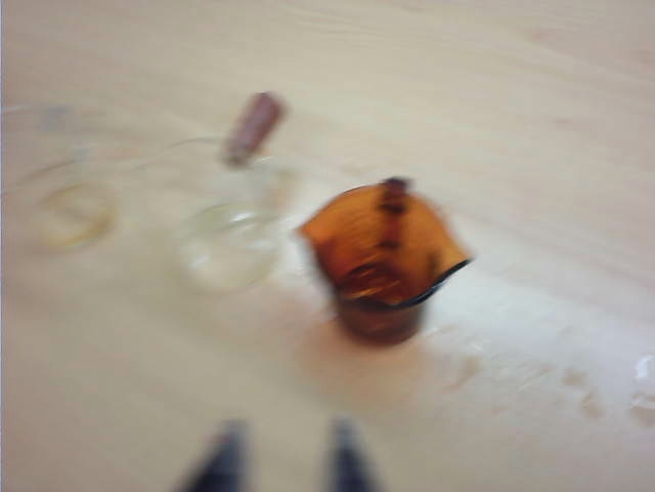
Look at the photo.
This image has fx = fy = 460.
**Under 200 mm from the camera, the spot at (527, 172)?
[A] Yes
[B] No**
[B] No

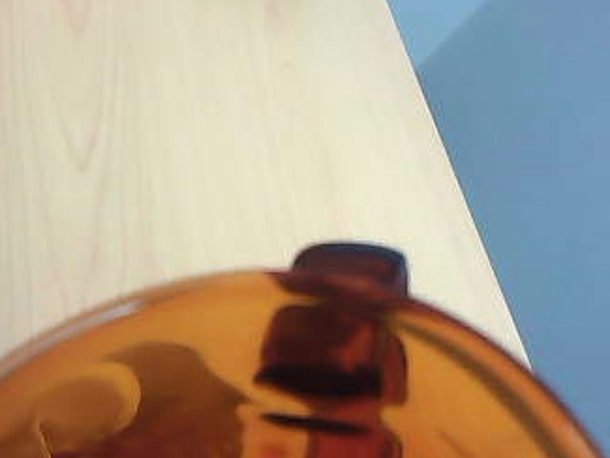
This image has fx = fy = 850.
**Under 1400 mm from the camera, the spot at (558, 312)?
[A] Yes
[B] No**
[B] No

